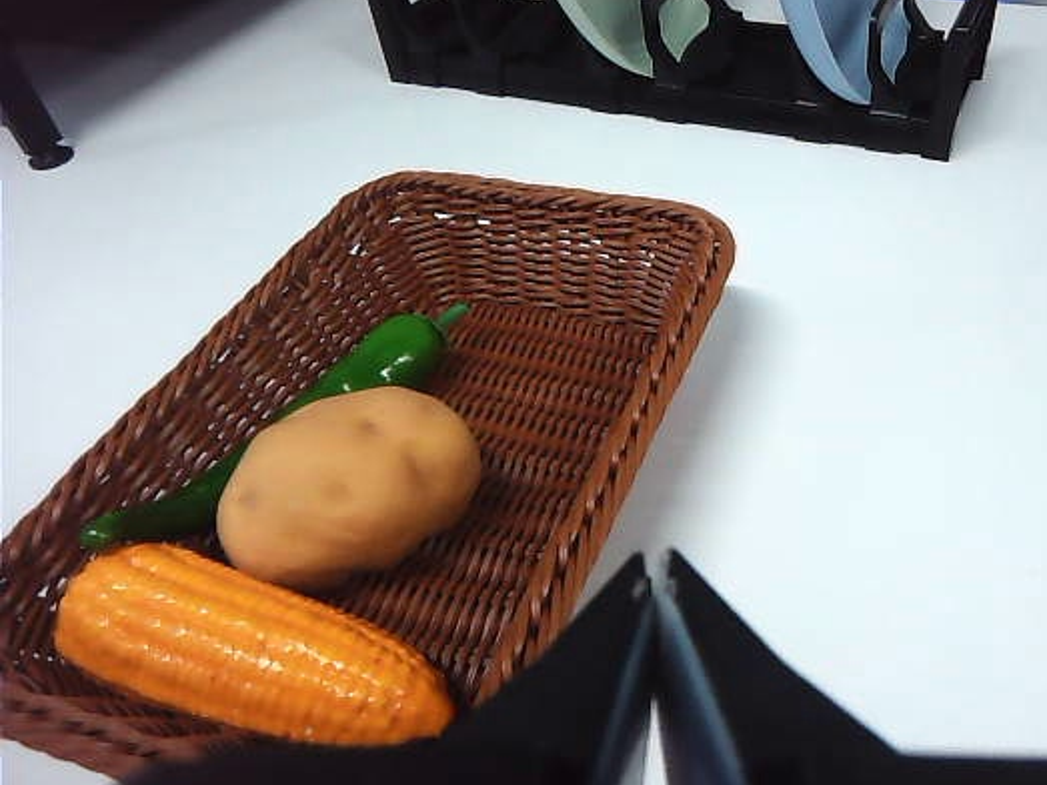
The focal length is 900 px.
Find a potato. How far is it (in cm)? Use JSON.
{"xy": [341, 485], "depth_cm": 30.0}
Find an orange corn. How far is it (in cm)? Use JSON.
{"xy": [157, 619], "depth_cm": 28.0}
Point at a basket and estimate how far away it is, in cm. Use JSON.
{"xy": [589, 289], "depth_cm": 42.8}
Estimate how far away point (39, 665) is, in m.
0.29
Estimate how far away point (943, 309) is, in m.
0.44
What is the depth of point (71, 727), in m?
0.25
